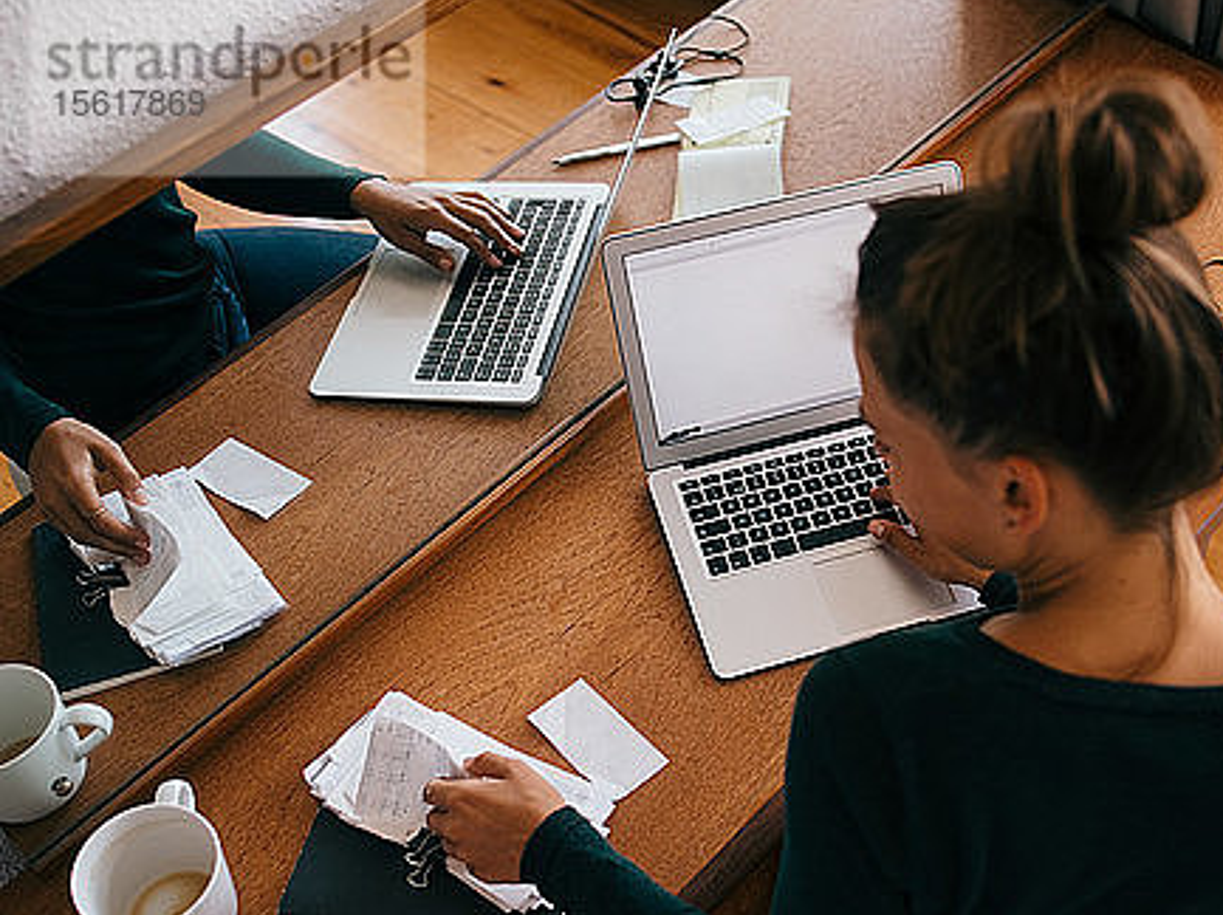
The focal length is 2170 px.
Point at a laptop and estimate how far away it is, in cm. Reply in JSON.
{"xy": [766, 419], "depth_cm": 177.8}
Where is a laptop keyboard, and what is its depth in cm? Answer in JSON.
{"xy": [786, 504], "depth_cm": 175.8}
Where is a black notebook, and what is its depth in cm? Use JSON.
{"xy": [402, 907], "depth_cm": 153.9}
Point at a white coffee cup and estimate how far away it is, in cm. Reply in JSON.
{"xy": [156, 882], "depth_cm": 151.8}
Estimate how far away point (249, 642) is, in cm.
164.9
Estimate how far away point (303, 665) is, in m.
1.661
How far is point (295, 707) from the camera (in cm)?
164.5
